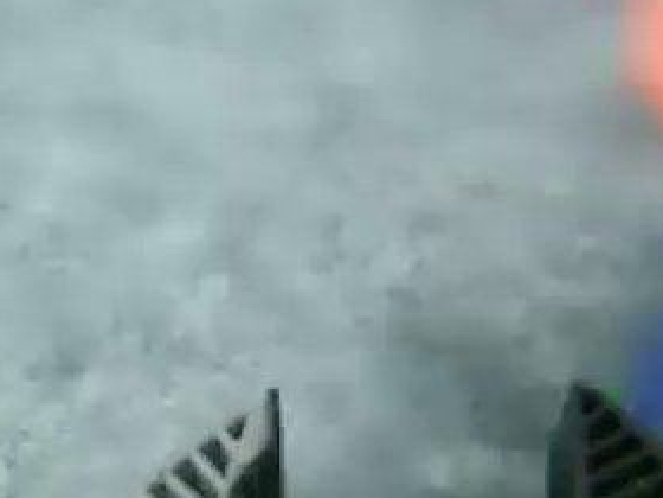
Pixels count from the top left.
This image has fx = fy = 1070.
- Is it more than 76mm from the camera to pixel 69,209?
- yep
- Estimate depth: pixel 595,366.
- about 154mm
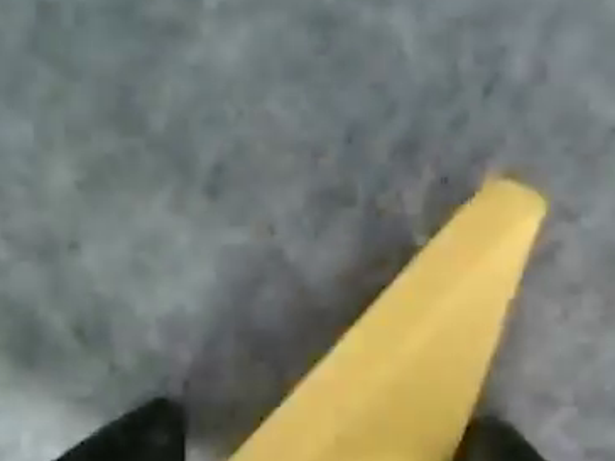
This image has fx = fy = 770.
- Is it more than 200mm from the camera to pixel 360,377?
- nope
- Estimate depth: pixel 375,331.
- about 103mm
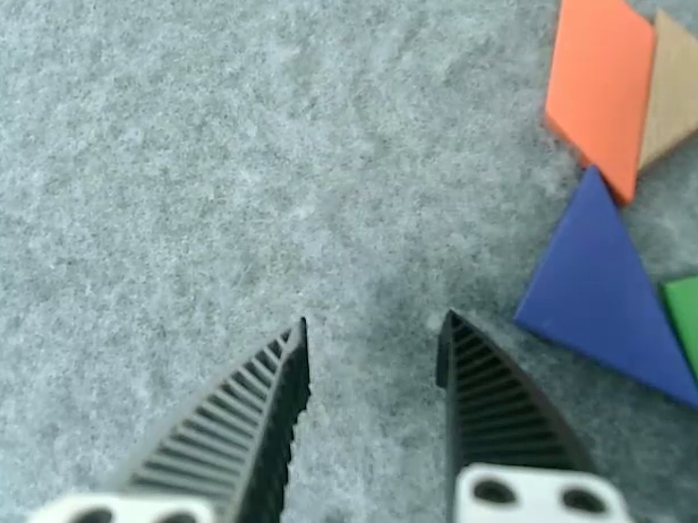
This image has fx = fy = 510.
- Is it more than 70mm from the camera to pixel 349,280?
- yep
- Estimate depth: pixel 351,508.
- about 152mm
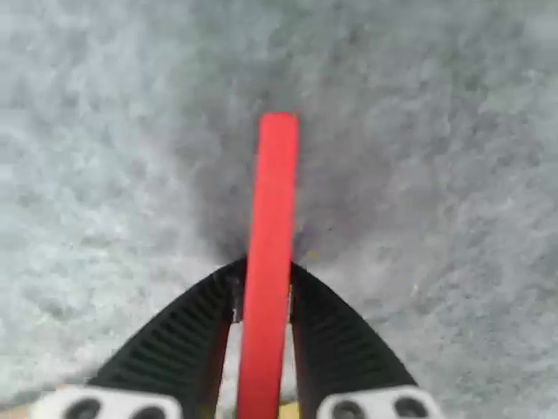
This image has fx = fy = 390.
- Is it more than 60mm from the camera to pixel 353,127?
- yep
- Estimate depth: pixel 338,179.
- about 109mm
